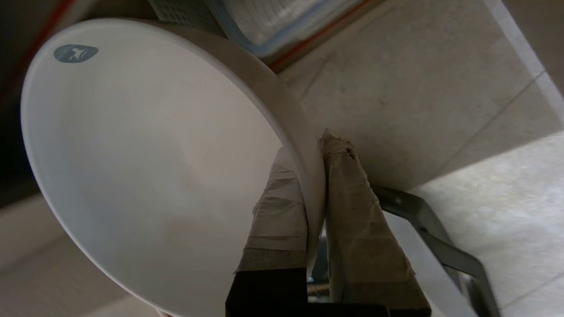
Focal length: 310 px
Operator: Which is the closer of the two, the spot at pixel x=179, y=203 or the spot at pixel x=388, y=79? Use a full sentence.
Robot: Out of the spot at pixel x=179, y=203 and the spot at pixel x=388, y=79, closest to the camera is the spot at pixel x=179, y=203.
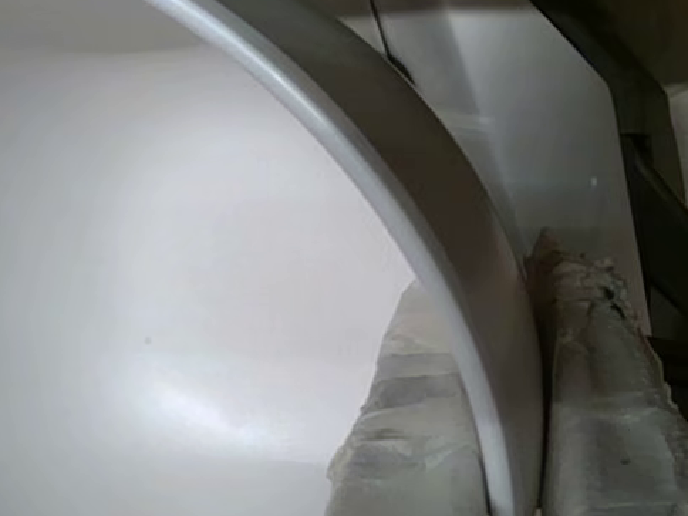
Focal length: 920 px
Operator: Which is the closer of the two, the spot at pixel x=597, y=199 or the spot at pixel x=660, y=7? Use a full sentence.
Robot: Out of the spot at pixel x=597, y=199 and the spot at pixel x=660, y=7, closest to the camera is the spot at pixel x=597, y=199.
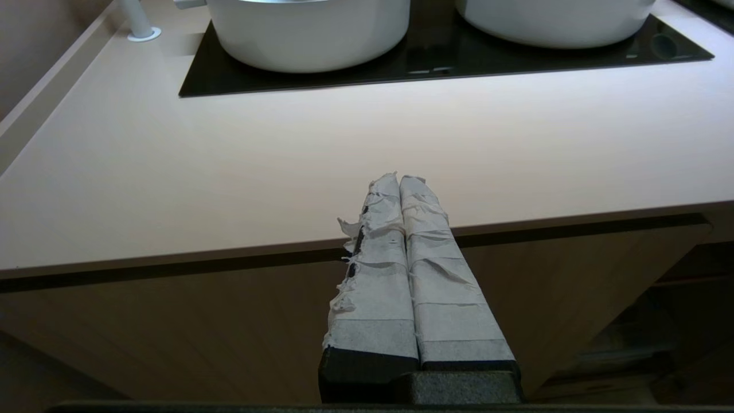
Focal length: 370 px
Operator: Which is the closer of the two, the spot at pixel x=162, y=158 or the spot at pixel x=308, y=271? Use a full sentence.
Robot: Out of the spot at pixel x=162, y=158 and the spot at pixel x=308, y=271, closest to the camera is the spot at pixel x=308, y=271.
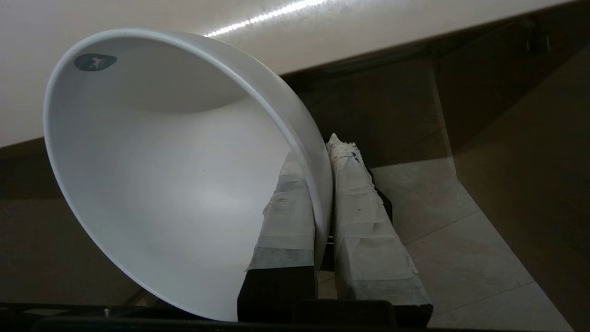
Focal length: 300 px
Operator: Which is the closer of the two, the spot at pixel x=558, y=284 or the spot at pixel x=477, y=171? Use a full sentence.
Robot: Out of the spot at pixel x=558, y=284 and the spot at pixel x=477, y=171, closest to the camera is the spot at pixel x=558, y=284.
